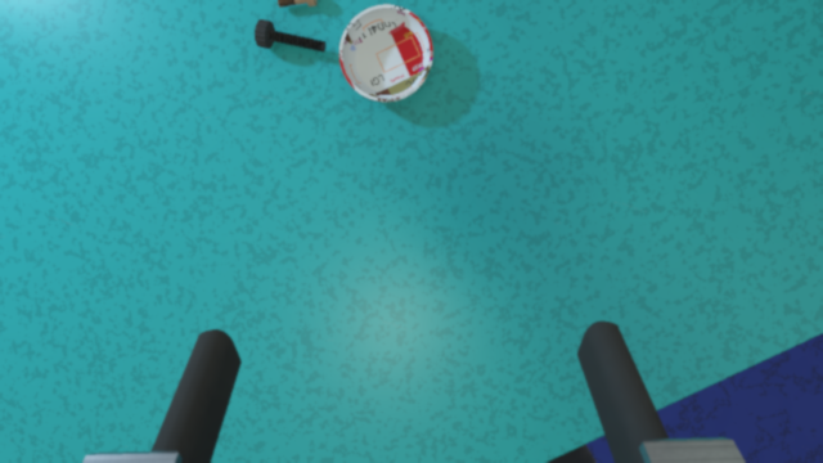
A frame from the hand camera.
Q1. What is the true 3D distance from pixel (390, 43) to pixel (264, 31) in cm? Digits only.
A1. 9

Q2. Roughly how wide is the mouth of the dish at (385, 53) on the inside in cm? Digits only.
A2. 6

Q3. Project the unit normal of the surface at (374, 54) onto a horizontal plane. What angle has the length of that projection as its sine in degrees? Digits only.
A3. 0

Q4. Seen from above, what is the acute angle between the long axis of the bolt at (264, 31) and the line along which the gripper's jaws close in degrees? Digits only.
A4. 14

